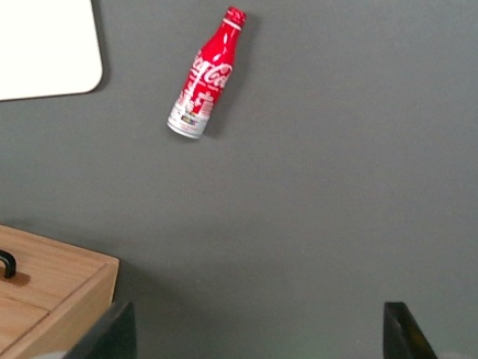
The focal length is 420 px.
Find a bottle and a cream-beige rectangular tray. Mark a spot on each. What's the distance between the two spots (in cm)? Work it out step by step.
Bottle: at (212, 68), depth: about 56.9 cm
Cream-beige rectangular tray: at (11, 26), depth: about 61.8 cm
Gap across the image: about 31.5 cm
Depth gap = 61.8 - 56.9 = 4.9 cm
Straight-line distance = sqrt(gap across the image^2 + depth gap^2) = sqrt(31.5^2 + 4.9^2) = 31.9 cm
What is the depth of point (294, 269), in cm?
68.0
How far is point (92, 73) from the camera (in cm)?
62.7
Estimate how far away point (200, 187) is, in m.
0.659
